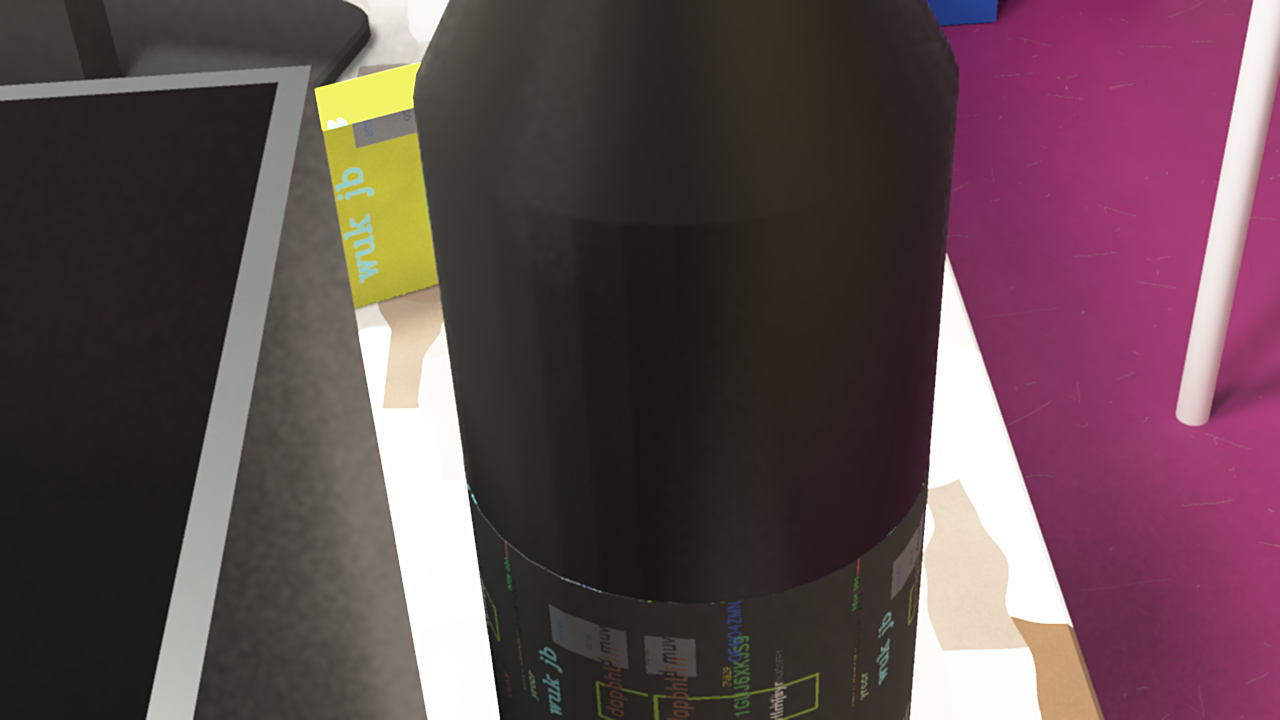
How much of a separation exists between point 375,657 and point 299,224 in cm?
9.7

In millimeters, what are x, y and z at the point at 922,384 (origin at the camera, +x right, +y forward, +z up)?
(48, 301, -4)

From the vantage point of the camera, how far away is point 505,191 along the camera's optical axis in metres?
0.261

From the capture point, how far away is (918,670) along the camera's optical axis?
0.490m

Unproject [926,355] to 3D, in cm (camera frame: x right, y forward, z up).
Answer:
(4.8, 29.8, 0.1)

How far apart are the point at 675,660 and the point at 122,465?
13.0cm

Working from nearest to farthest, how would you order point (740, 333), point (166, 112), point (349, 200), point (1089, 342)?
point (740, 333)
point (166, 112)
point (349, 200)
point (1089, 342)

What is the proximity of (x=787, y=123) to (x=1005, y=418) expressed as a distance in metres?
1.348

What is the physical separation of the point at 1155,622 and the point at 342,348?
1150 millimetres

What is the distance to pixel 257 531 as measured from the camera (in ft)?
0.795

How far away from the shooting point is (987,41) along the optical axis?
6.874 ft

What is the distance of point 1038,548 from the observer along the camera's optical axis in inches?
20.65

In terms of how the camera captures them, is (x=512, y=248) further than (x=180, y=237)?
No

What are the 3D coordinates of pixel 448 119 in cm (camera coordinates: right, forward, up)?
(-2.9, 26.9, 3.6)

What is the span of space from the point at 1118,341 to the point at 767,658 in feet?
4.581

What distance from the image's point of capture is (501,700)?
14.11 inches

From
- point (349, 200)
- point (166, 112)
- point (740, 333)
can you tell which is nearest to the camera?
point (740, 333)

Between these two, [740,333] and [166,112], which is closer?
[740,333]

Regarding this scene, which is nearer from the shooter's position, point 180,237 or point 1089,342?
point 180,237

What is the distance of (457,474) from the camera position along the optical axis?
22.10 inches

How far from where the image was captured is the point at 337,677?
0.300 m

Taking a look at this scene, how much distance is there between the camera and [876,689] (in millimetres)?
336

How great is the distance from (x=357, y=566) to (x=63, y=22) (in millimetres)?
451
